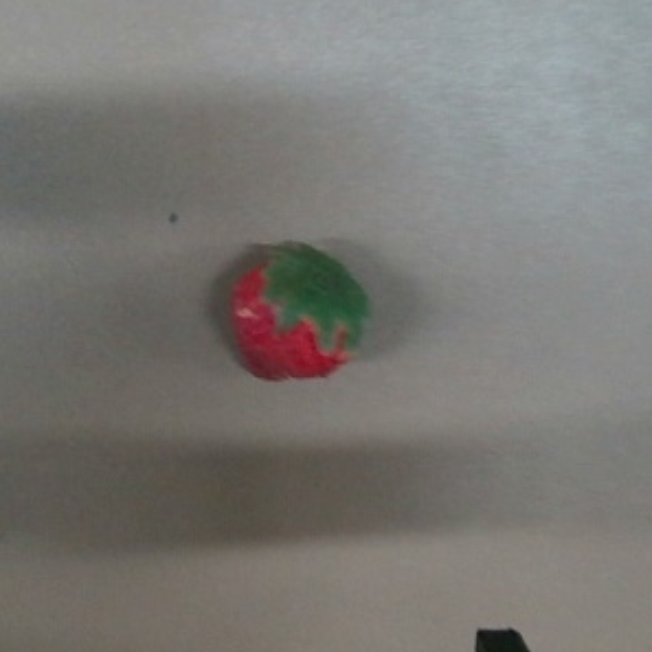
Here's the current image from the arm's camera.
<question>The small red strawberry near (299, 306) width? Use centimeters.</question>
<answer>3.2 cm.</answer>
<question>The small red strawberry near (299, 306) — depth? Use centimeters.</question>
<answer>20.0 cm.</answer>
